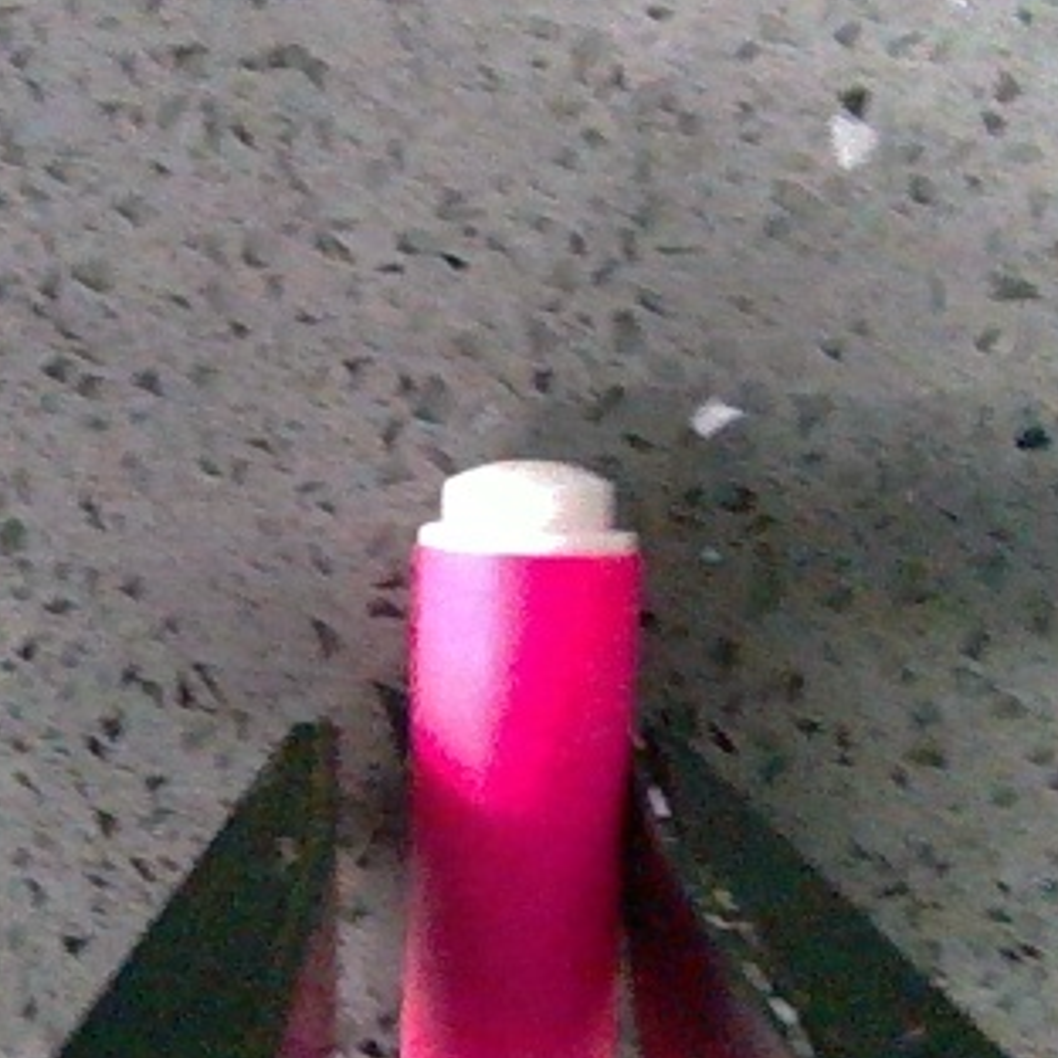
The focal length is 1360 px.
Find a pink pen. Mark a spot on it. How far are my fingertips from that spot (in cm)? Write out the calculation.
Where the fingertips would meet: at (443, 767), depth ≈ 10.0 cm
Pink pen: at (527, 567), depth ≈ 8.6 cm
Forward = object depth − fingertip depth = 8.6 − 10.0 = -1.4 cm
Right of the fingertips ≈ 0.4 cm
Down from the fingertips ≈ -1.6 cm
Total distance = √(forward² + right² + down²) = √((-1.4)² + 0.4² + (-1.6)²) = 2.2 cm
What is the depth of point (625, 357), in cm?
10.2
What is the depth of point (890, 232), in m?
0.10
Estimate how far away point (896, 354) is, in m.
0.10
